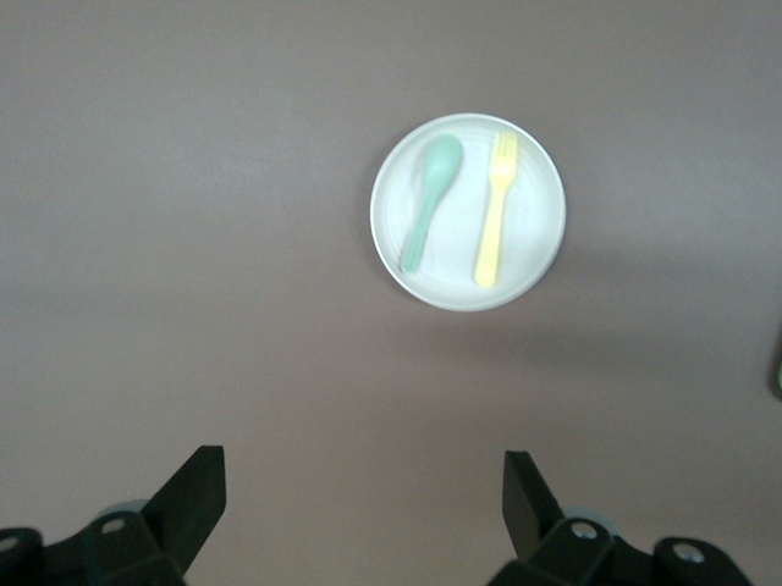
**Would the round off-white plastic plate at (533, 225) sit on the left once the photo is rotated through 180 degrees?**
yes

**Would the horizontal pixel coordinate of the centre be larger than that of the round off-white plastic plate at (533, 225)?**
no

